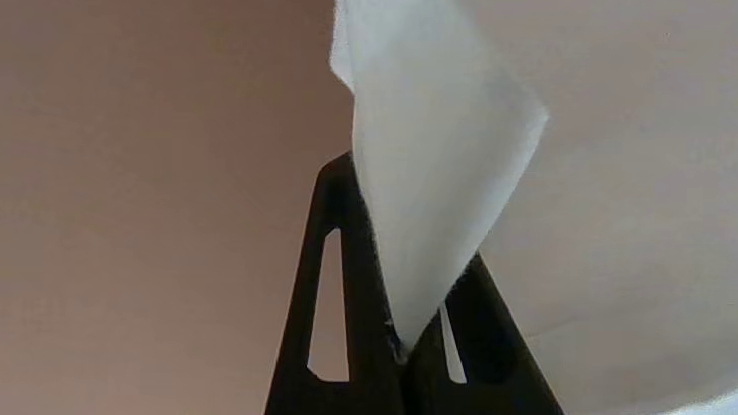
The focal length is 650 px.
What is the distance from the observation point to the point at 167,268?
3.683ft

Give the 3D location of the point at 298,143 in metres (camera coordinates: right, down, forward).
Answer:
(-0.137, -0.123, 1.231)

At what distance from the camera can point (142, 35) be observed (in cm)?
102.7

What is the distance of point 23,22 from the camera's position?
0.927m

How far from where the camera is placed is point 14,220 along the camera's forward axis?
98.6 centimetres

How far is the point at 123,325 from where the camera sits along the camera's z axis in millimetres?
1097

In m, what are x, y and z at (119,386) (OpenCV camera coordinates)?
(-0.438, 0.312, 1.103)

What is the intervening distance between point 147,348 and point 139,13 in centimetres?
57.1

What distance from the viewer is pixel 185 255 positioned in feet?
3.728

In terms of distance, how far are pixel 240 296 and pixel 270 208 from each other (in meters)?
0.176

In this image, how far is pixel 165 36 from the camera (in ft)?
3.445

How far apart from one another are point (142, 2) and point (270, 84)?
265mm

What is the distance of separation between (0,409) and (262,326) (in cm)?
46.5

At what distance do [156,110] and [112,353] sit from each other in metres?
0.425

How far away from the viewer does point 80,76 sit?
3.225ft

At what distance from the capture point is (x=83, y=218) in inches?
40.72

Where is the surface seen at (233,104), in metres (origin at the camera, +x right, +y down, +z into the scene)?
(-0.242, -0.184, 1.141)

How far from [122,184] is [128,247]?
11.1cm
